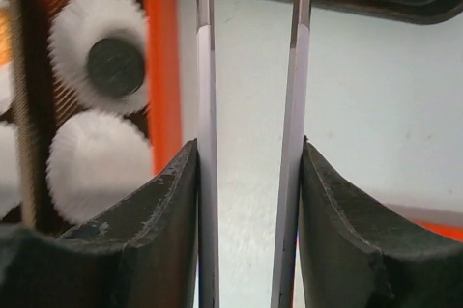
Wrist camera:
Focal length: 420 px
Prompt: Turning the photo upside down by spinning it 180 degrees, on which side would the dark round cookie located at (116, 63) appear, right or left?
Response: right

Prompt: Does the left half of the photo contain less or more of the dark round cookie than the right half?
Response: more

